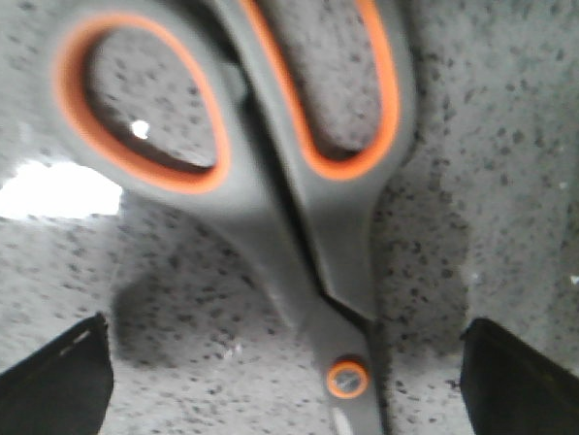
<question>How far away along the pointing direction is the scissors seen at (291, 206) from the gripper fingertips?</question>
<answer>Approx. 0.7 centimeters.</answer>
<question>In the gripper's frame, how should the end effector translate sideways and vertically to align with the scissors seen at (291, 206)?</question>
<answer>Left 0.1 centimeters / up 3.5 centimeters.</answer>
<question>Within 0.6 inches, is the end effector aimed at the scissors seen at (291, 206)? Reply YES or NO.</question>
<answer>NO</answer>
